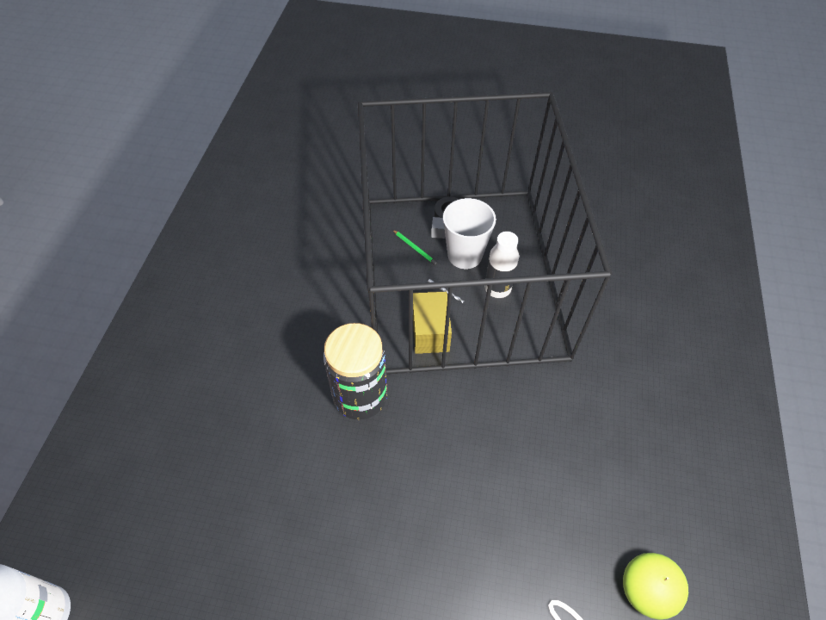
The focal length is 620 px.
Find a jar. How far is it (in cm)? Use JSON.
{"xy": [356, 370], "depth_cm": 75.9}
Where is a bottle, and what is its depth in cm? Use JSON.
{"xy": [502, 263], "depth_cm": 92.1}
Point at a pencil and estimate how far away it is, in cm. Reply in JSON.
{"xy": [416, 248], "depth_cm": 104.1}
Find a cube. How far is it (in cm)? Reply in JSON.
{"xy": [438, 228], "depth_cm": 104.2}
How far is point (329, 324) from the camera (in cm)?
96.3
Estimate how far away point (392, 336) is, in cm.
95.2
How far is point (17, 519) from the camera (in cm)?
79.5
